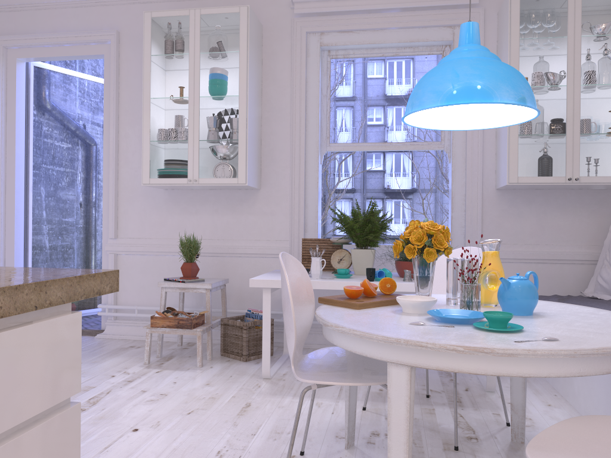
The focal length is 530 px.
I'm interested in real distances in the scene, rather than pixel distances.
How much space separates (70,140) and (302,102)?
2484 millimetres

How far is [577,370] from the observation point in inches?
54.3

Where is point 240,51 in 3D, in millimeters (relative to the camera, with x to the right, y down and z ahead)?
(-475, -1289, 3844)

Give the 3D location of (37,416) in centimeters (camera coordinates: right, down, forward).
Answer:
(-44, 31, 87)

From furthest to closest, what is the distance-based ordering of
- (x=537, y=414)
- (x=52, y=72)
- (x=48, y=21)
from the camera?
(x=52, y=72) > (x=48, y=21) > (x=537, y=414)

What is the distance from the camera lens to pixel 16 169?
15.3ft

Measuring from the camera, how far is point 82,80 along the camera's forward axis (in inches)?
207

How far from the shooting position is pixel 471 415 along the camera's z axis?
2.65 metres

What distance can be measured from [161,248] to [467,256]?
119 inches

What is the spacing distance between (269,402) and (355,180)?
4980 millimetres

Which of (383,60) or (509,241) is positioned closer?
(509,241)

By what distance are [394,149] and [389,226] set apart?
36.2 inches

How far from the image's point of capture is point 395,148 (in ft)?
13.7

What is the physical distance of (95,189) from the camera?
5.39m

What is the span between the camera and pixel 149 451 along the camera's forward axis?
219 centimetres

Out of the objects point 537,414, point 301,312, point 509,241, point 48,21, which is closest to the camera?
point 301,312

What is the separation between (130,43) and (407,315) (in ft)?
12.0

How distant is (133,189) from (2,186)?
123 centimetres

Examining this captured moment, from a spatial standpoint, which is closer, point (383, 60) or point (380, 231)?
point (380, 231)

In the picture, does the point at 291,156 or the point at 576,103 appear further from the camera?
the point at 291,156

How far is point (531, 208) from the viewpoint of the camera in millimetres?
3892

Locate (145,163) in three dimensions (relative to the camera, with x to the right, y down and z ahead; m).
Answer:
(-1.20, -0.49, 3.96)

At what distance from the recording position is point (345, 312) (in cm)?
191
